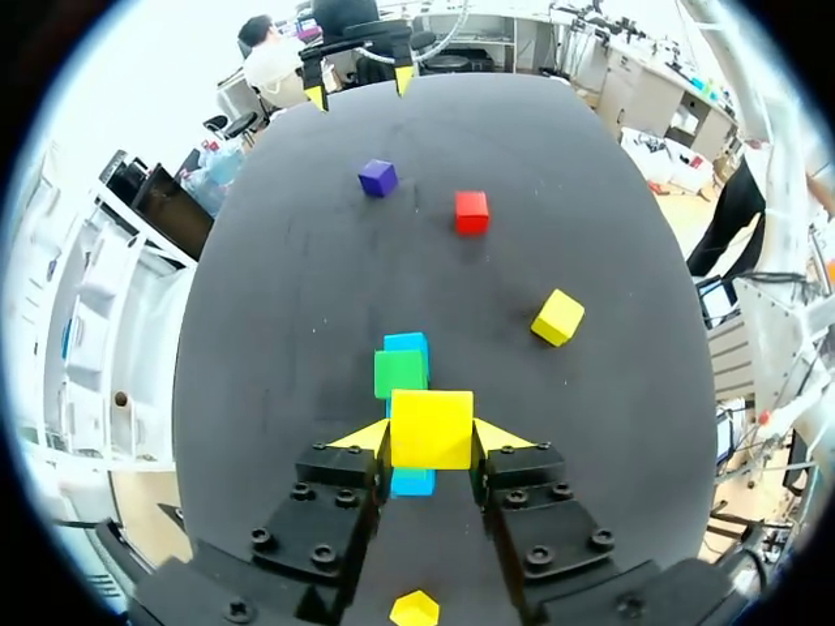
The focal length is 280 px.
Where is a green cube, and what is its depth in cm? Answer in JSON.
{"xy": [401, 368], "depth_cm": 16.9}
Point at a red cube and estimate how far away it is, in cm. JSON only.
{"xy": [471, 202], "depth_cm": 24.3}
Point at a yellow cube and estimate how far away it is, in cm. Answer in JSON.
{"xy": [431, 427], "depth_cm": 10.2}
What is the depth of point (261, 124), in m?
1.722
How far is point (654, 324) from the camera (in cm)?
21.5
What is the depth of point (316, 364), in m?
0.238
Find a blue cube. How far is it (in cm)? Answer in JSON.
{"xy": [405, 339], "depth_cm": 20.6}
